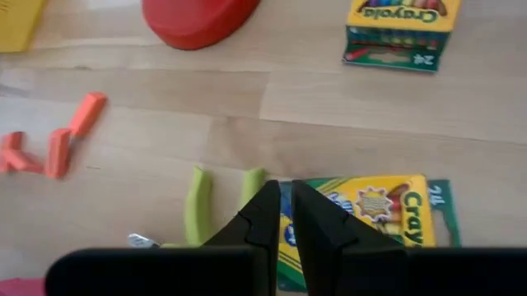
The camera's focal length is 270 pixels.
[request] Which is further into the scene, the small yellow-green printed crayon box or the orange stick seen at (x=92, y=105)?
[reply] The orange stick
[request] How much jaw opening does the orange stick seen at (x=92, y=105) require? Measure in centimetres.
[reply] About 2.4 centimetres
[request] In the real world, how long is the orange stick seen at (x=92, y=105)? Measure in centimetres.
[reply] About 5.8 centimetres
